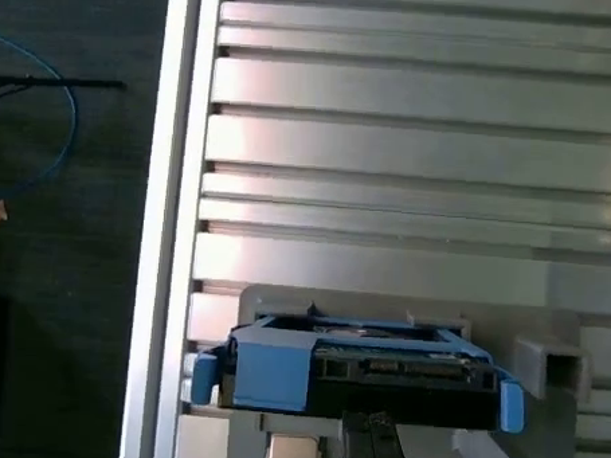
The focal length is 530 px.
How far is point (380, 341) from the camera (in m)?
0.225
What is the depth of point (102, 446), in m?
1.130
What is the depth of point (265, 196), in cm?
35.4
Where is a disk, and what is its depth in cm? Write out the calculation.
Location: (357, 361)
Edge pixels: (200, 357), (517, 382)
Size in the image = √((517 − 200)² + (382 − 357)²) = 318 px
Physical size ≈ 11.0 cm
Depth = focal length × physical size / size in the image = 530 × 11.0 / 318 = 18.3 cm
